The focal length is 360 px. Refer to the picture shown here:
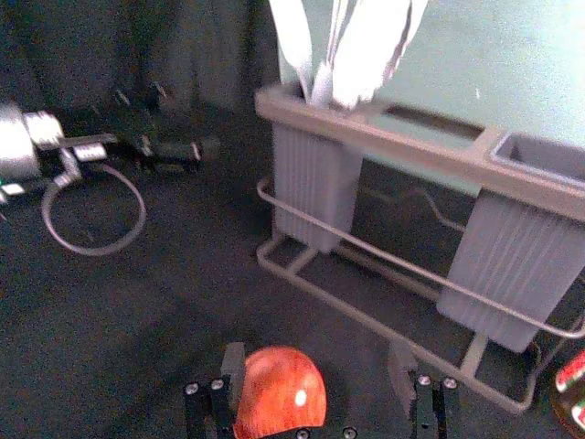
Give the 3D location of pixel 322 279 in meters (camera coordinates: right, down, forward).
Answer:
(0.029, 0.056, 0.340)

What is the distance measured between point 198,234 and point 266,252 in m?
0.078

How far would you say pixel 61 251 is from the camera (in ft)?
1.176

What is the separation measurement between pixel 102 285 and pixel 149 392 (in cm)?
12.1

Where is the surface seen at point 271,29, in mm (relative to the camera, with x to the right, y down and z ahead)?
(-48, -435, 815)

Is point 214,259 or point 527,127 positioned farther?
point 527,127

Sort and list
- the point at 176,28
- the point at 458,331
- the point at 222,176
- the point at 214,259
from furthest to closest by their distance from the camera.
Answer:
the point at 176,28 → the point at 222,176 → the point at 214,259 → the point at 458,331

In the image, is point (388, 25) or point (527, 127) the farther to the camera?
point (527, 127)

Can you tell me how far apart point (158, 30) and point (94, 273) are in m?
0.682

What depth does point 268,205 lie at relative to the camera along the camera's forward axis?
0.432 meters

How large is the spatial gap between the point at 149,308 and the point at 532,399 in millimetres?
301

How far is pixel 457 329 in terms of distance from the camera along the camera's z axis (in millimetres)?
297

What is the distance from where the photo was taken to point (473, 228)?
21.1 centimetres

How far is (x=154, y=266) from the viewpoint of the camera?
0.345m

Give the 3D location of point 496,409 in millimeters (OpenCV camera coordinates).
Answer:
(141, 130, 245)

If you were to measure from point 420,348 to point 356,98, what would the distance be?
0.190 meters

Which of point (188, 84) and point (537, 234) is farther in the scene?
point (188, 84)

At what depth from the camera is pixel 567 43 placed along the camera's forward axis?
1.904 ft

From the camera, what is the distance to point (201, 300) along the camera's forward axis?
315 mm

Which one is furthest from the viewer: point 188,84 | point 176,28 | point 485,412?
point 188,84

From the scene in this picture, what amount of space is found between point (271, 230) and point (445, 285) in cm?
20.0

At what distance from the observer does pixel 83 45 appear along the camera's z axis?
697 mm

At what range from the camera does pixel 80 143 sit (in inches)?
11.90
